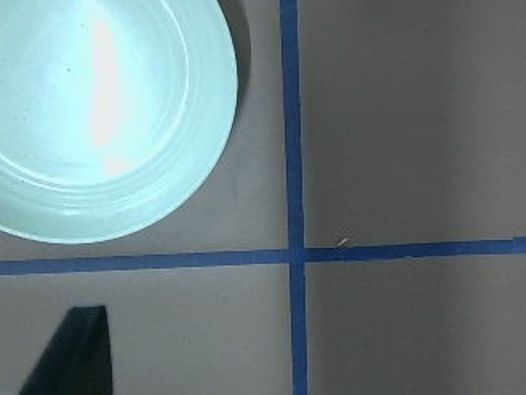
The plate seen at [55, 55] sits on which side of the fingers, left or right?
left
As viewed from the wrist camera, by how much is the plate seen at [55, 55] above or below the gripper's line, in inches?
up by 1.1 inches
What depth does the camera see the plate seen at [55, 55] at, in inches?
16.9 inches
